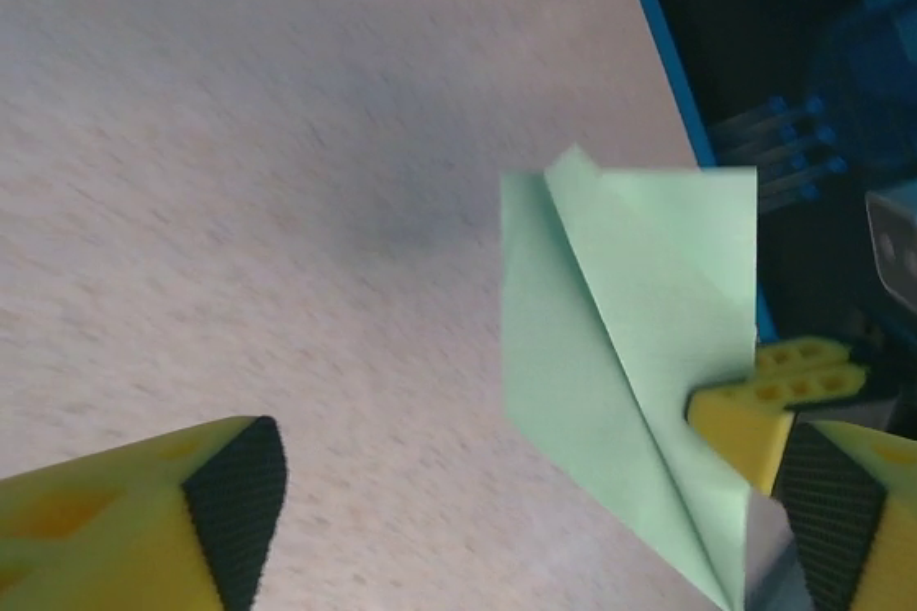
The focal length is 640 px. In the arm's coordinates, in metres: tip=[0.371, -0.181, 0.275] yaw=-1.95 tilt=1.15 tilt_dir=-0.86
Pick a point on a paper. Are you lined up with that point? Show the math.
Paper: pixel (631, 271)
Going straight down, the gripper lands at: (72, 504)
Error right in the image ≈ 0.114 m
Error up in the image ≈ 0.080 m
Image right, in the arm's axes = (cos(yaw), sin(yaw)) = (cos(-1.95), sin(-1.95)) = (-0.370, -0.929)
Image up, in the arm's axes = (-sin(yaw), cos(yaw)) = (0.929, -0.370)
Move = error right · image right + error up · image up = 0.114 · (-0.370, -0.929) + 0.080 · (0.929, -0.370) = (0.032, -0.136) m
New position = tip + move = (0.371, -0.181) + (0.032, -0.136) = (0.403, -0.317) m
Length of the move = √(0.032² + (-0.136)²) = 0.140 m
Lined up (within 0.02 m)? 0.140 ≥ 0.02, so no
